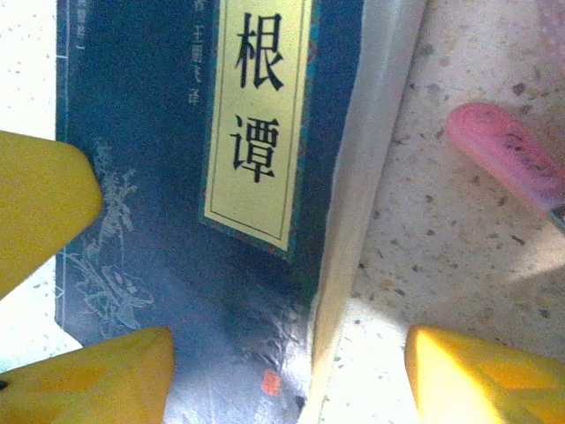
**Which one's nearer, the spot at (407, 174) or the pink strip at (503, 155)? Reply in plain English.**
The nearer one is the pink strip at (503, 155).

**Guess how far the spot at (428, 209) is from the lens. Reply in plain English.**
Estimated at 0.087 metres.

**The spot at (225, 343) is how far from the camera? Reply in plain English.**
0.111 metres from the camera.

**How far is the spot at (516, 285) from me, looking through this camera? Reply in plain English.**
Estimated at 0.080 metres.

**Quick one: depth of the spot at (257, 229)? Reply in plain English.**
Somewhere near 0.095 metres.

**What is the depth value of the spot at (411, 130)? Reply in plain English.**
Approximately 0.085 metres.

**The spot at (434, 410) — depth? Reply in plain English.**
0.076 metres from the camera.

